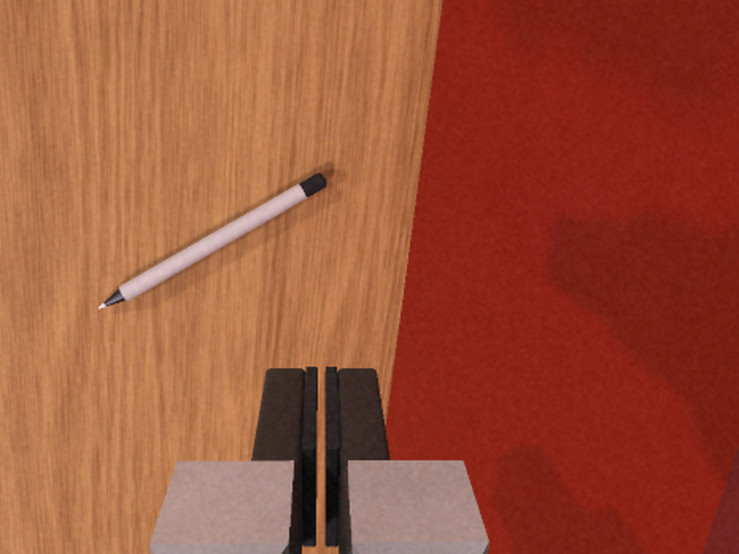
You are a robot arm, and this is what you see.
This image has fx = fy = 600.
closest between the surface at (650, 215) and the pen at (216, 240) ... surface at (650, 215)
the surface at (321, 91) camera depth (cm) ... 25.8
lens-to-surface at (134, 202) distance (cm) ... 24.7
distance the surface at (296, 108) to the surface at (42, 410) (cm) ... 17.6
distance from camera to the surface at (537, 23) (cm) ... 20.3
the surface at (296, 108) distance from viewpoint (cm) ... 25.7
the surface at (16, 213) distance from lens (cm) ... 23.2
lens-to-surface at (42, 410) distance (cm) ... 26.7
